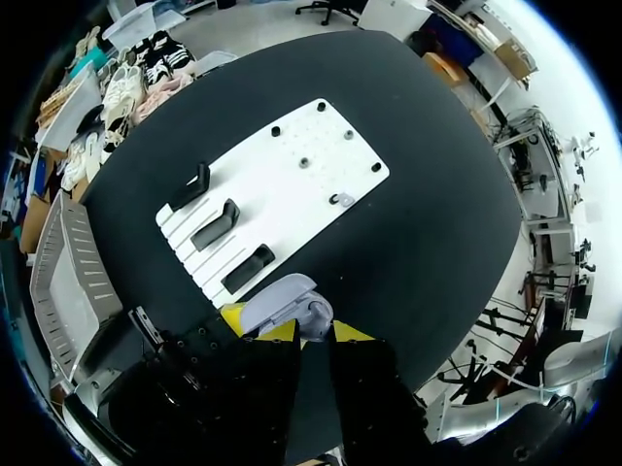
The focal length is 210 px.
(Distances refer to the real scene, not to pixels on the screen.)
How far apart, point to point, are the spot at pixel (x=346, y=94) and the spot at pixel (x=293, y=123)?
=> ~11.9 centimeters
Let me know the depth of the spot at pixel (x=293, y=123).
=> ~24.8 centimeters
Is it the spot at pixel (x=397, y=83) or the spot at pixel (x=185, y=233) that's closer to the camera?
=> the spot at pixel (x=185, y=233)
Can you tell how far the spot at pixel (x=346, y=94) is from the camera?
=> ~27.2 centimeters
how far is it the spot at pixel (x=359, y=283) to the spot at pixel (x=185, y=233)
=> ~23.7 centimeters
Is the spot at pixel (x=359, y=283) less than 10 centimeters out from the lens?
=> no
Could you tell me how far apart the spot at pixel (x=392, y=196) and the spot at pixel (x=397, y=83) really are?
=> ~26.2 centimeters
